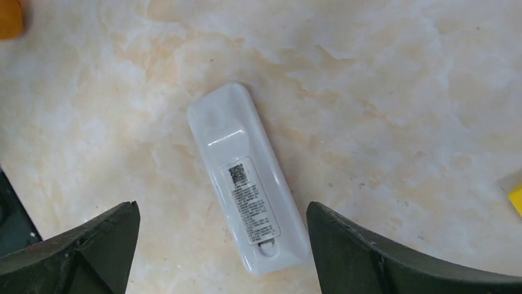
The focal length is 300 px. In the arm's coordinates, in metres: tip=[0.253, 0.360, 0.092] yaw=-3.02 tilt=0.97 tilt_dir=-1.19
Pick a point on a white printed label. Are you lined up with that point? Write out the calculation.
White printed label: pixel (241, 176)
Going straight down, the gripper lands at: (250, 203)
Gap right in the image ≈ -0.005 m
Gap up in the image ≈ 0.018 m
Image right, in the arm's axes = (cos(yaw), sin(yaw)) = (cos(-3.02), sin(-3.02)) = (-0.993, -0.121)
Image up, in the arm's axes = (-sin(yaw), cos(yaw)) = (0.121, -0.993)
Move = gap right × image right + gap up × image up = -0.005 × (-0.993, -0.121) + 0.018 × (0.121, -0.993) = (0.007, -0.017) m
Goal = tip + move = (0.253, 0.360) + (0.007, -0.017) = (0.260, 0.343) m
Length of the move = √(0.007² + (-0.017)²) = 0.018 m
Lined up (within 0.02 m)? 0.018 < 0.02, so yes
